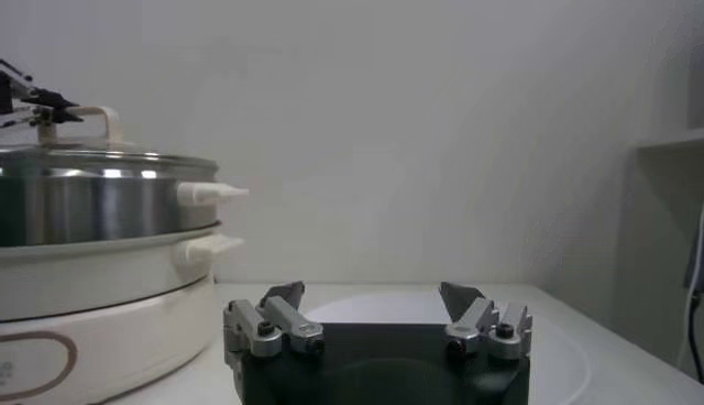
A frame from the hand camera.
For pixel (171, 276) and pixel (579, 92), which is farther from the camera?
Pixel (579, 92).
